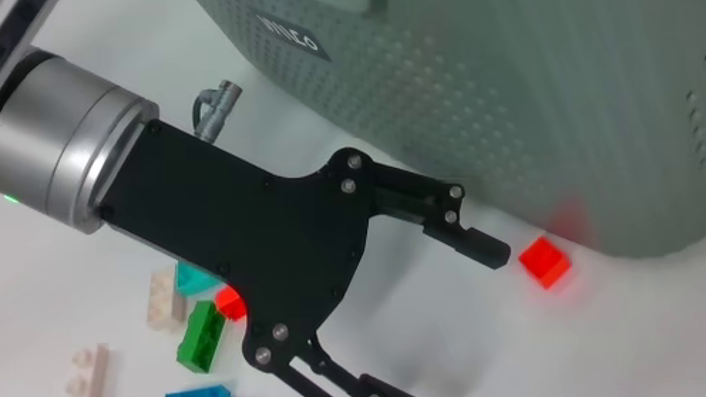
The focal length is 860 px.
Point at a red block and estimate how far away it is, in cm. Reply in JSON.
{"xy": [545, 262], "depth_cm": 37.1}
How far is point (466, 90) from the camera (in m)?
0.310
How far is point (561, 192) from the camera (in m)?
0.333
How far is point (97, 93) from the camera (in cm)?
30.1
